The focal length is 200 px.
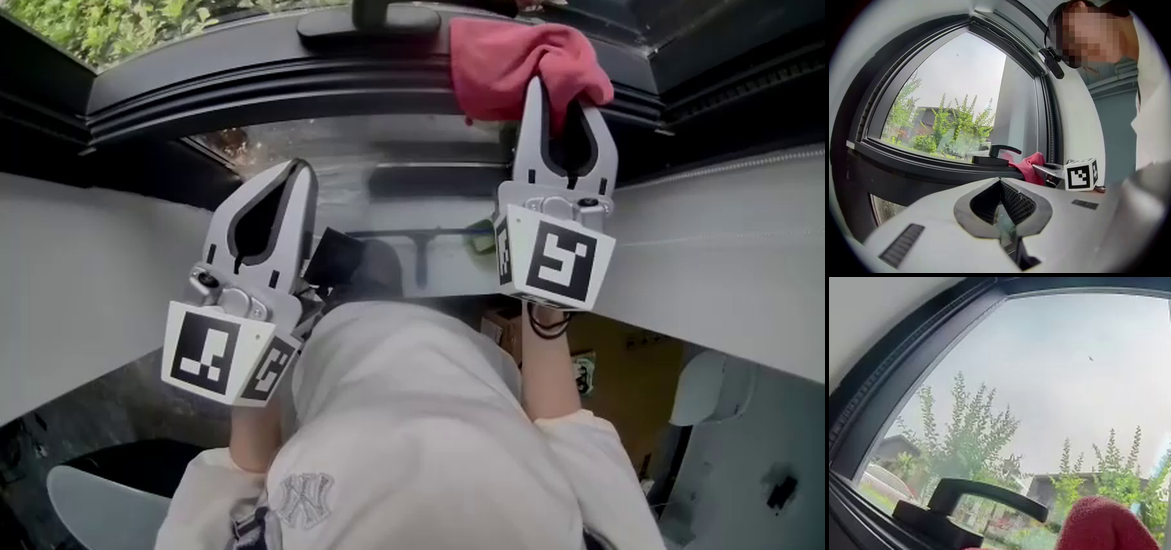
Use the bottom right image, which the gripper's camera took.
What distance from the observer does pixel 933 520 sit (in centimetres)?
18.0

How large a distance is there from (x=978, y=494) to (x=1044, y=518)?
0.072 meters

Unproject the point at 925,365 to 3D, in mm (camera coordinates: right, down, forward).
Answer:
(-190, -125, 554)

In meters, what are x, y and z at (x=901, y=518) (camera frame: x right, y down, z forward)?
(-0.112, 0.102, 0.198)

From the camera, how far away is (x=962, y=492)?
0.196 m

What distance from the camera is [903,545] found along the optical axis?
5.75 inches

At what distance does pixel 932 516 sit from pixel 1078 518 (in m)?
0.156

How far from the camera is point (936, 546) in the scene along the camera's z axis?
149mm

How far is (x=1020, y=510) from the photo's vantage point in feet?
0.514

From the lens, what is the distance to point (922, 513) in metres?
0.190

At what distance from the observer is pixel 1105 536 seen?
0.070 metres

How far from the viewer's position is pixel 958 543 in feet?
0.507

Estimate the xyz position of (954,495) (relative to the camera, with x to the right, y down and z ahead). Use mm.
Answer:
(-49, 79, 197)

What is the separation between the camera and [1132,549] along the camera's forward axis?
0.062 metres
